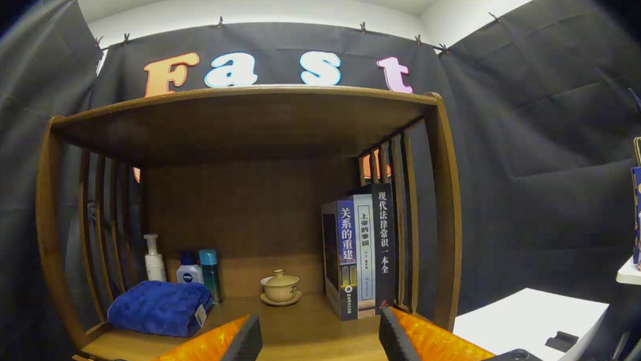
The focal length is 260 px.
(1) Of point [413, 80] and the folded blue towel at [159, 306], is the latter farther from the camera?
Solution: Nope.
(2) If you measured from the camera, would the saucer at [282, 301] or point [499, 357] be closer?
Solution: Point [499, 357].
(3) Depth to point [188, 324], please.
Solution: Approx. 31.4cm.
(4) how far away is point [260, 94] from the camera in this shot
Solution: Approx. 28.9cm.
